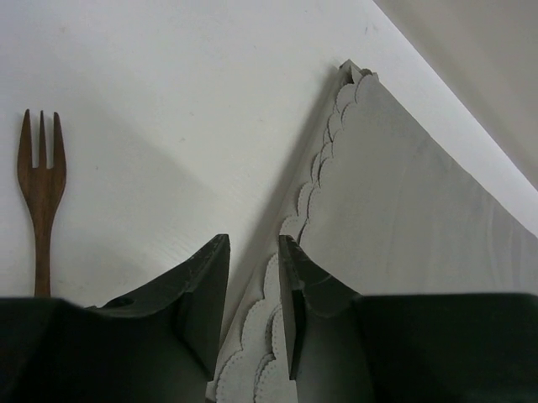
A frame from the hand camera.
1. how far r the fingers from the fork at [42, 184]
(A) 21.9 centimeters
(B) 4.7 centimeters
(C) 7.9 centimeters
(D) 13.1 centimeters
(D)
